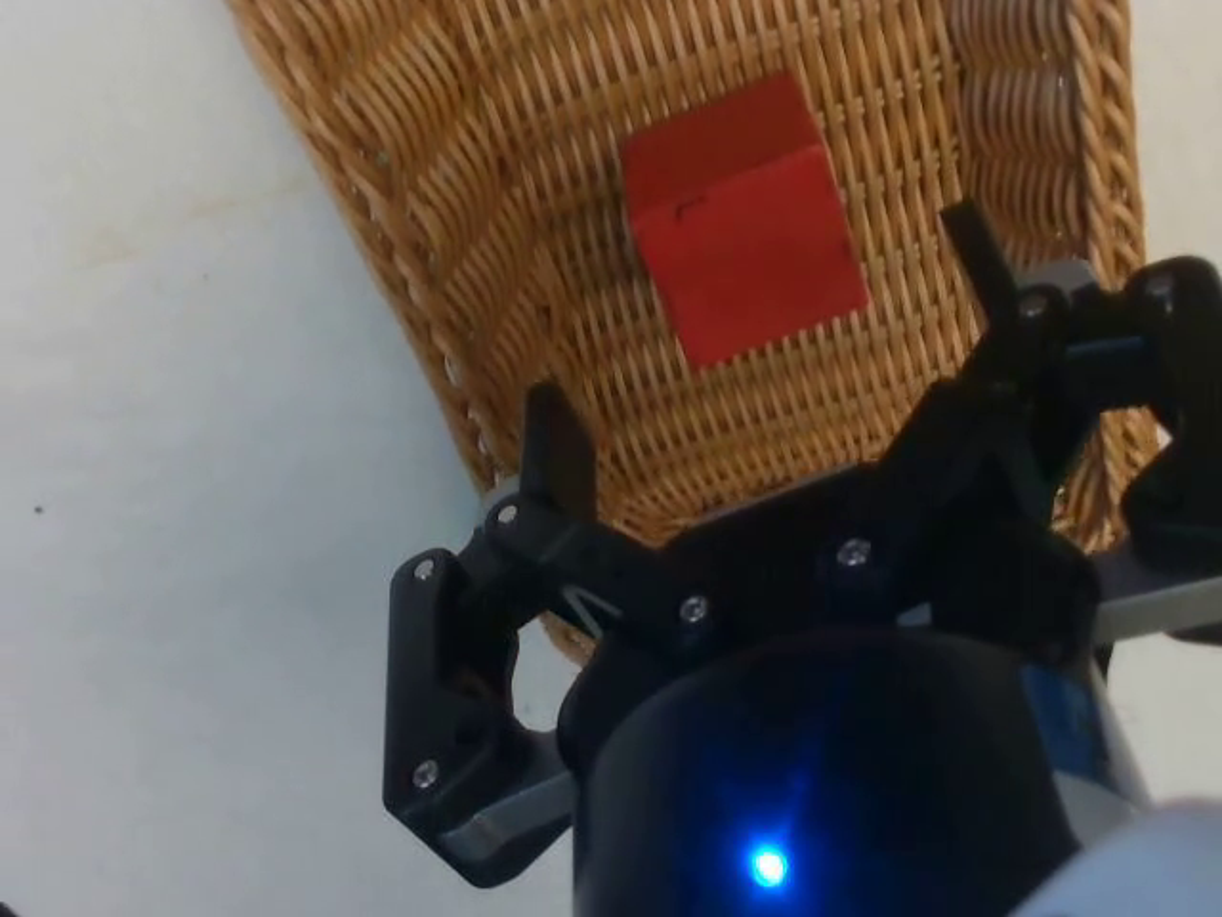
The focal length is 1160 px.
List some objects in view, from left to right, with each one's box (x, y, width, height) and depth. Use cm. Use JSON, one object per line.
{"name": "brown wicker basket", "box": [229, 0, 915, 541], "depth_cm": 31.7}
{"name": "red block", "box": [622, 76, 247, 291], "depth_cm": 28.6}

